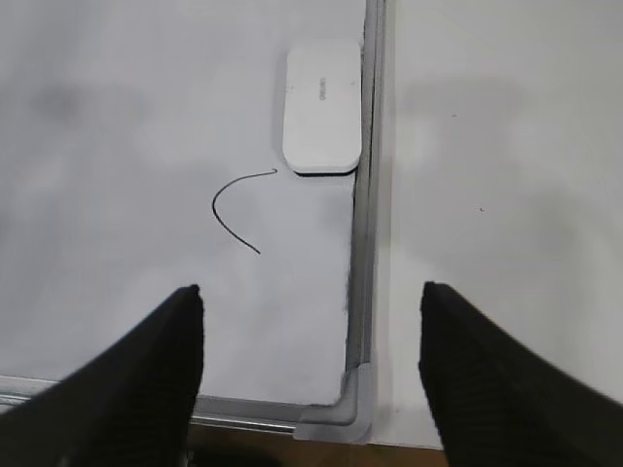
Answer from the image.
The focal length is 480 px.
Would you say point (256, 51) is behind the eraser at (321, 106), depth-wise, from the camera's view?
Answer: Yes.
Let me know the depth of point (329, 389). Use a full sentence.
Answer: Point (329, 389) lies at roughly 31.1 centimeters from the camera.
Please tell me the depth of point (6, 438) as seen from the camera. Use a full sentence.
Answer: The distance from the camera to point (6, 438) comes out to 6.2 centimeters.
How far off is point (50, 77) from whoever took this picture? Use a full sentence.
Answer: Point (50, 77) lies at roughly 45.9 centimeters from the camera.
How far off is point (387, 303) from whoever took this picture? Use a full sentence.
Answer: Looking through the camera, point (387, 303) is about 34.6 centimeters away.
